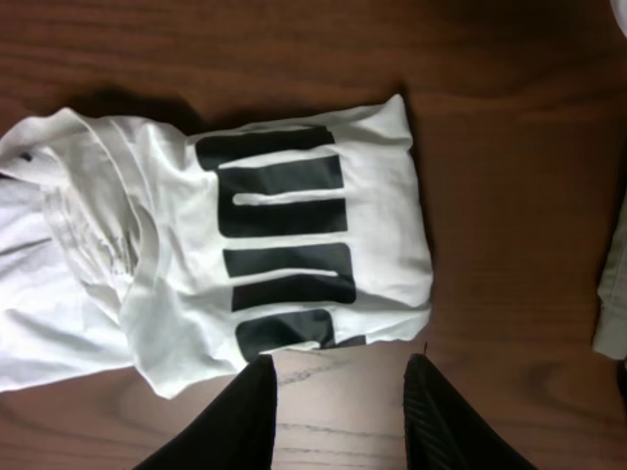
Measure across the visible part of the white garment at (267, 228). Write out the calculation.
Real size ≈ 24.5 cm
Edges: (68, 260), (418, 205)
Apparent size = √((418 - 68)² + (260 - 205)²) = 354 px
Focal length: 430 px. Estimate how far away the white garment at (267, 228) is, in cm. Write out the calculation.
Depth = focal length × real size / apparent size = 430 × 24.5 / 354 = 29.8 cm
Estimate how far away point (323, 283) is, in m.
0.286
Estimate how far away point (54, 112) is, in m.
0.297
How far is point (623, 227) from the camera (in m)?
0.289
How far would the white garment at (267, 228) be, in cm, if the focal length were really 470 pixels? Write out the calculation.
Depth = focal length × real size / apparent size = 470 × 24.5 / 354 = 32.5 cm
